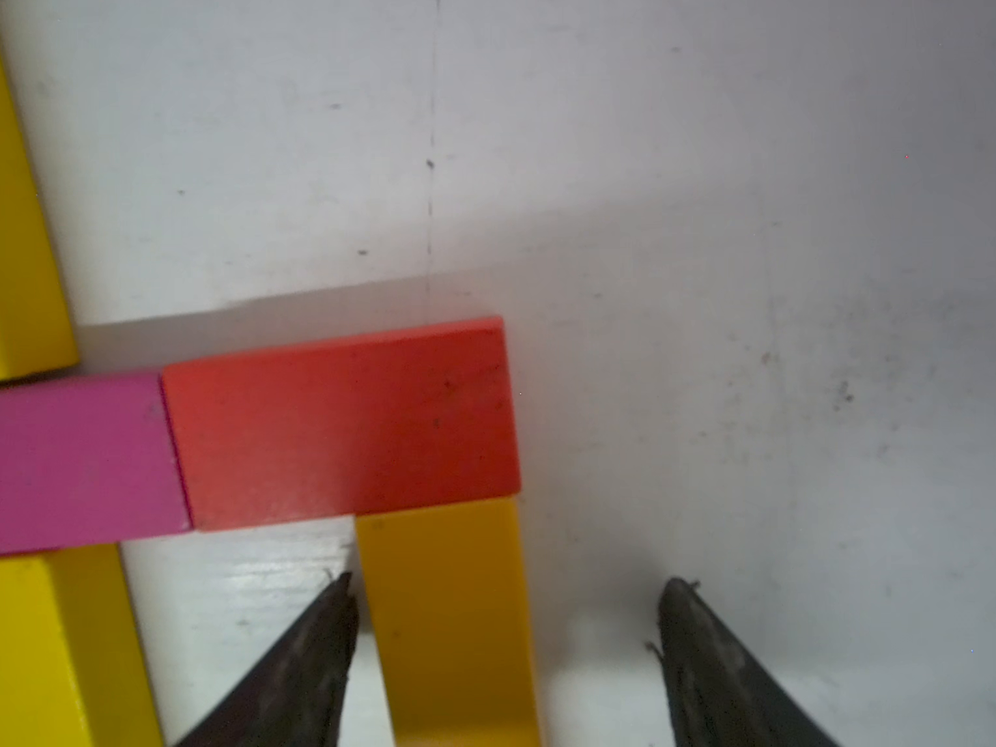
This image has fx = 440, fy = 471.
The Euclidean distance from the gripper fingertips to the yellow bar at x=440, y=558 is 2.5 cm.
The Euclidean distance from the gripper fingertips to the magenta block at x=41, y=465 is 9.4 cm.
